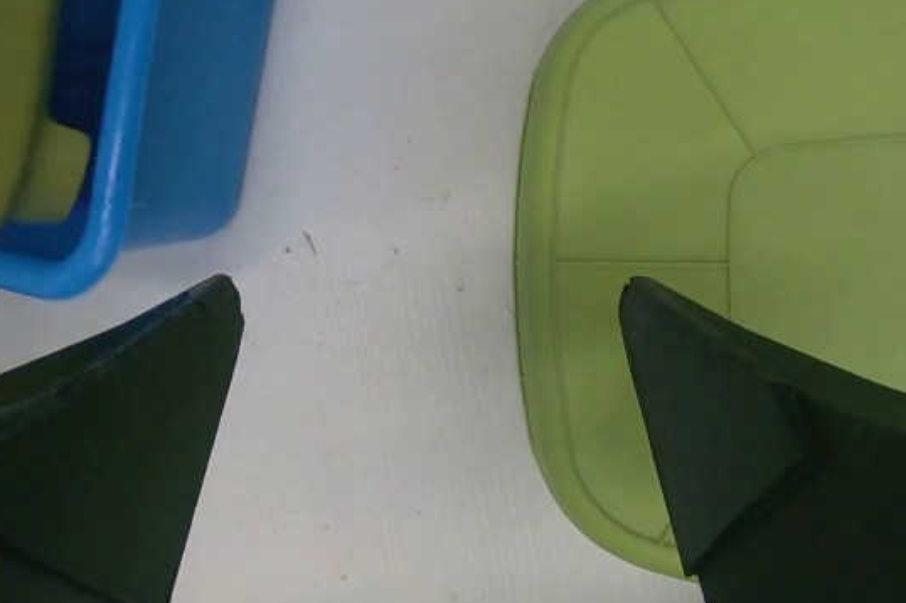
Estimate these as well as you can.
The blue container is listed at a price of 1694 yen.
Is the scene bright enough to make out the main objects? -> Yes, the light is soft but the main objects are easy to make out.
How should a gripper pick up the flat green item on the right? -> Grip it by its edge.
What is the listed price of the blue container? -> The blue container is listed at 1694 yen.
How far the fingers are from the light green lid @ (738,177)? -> About 5.7 inches.
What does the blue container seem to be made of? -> It seems to be made of plastic.
